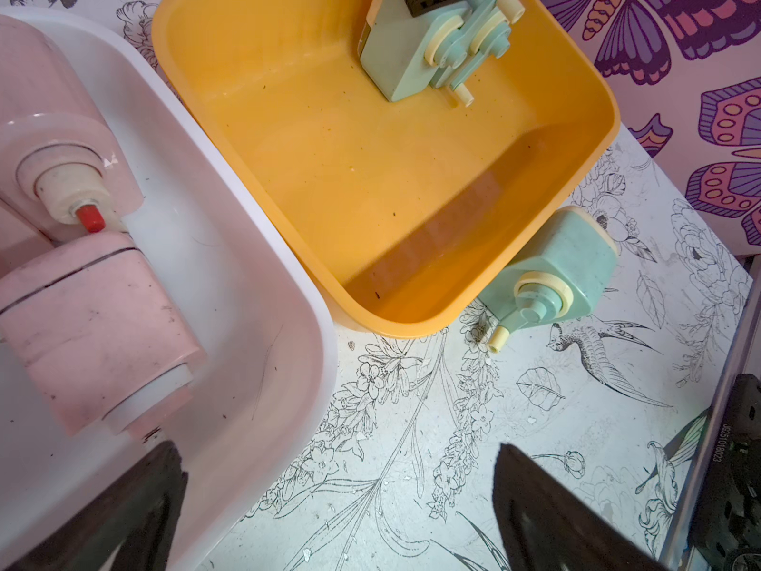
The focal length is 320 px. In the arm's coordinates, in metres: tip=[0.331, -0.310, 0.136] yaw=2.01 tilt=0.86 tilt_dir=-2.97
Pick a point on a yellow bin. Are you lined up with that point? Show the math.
Yellow bin: at (406, 195)
Going straight down, the gripper lands at: (305, 442)
Gap right in the picture ≈ 0.096 m
Gap up in the picture ≈ 0.177 m
Picture right, in the arm's axes = (cos(yaw), sin(yaw)) = (cos(2.01), sin(2.01)) = (-0.425, 0.905)
Picture up, in the arm's axes = (-sin(yaw), cos(yaw)) = (-0.905, -0.425)
Move = gap right * picture right + gap up * picture up = 0.096 * (-0.425, 0.905) + 0.177 * (-0.905, -0.425) = (-0.201, 0.012) m
Target = tip + move = (0.331, -0.310) + (-0.201, 0.012) = (0.130, -0.298) m
Length of the move = sqrt((-0.201)^2 + 0.012^2) = 0.201 m
Lined up (within 0.02 m)? 0.201 >= 0.02, so no
